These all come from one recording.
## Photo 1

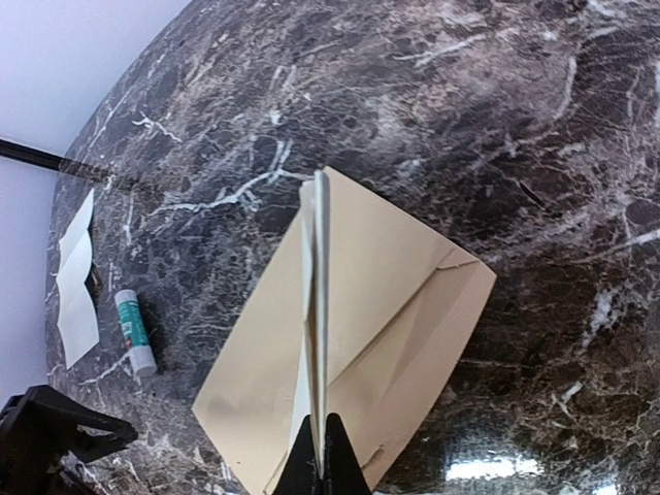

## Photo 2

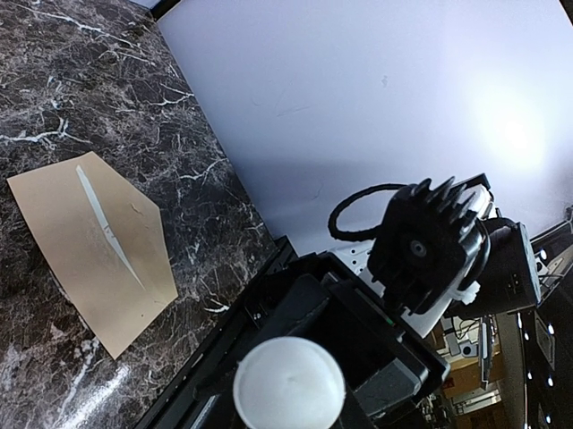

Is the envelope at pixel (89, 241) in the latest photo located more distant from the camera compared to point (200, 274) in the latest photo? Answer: no
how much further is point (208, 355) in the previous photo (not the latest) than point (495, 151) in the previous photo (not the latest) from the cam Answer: ~3.9 inches
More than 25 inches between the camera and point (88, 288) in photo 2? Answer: no
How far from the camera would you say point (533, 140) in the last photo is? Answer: ~21.0 inches
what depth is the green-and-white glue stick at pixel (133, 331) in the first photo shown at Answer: ~11.7 inches
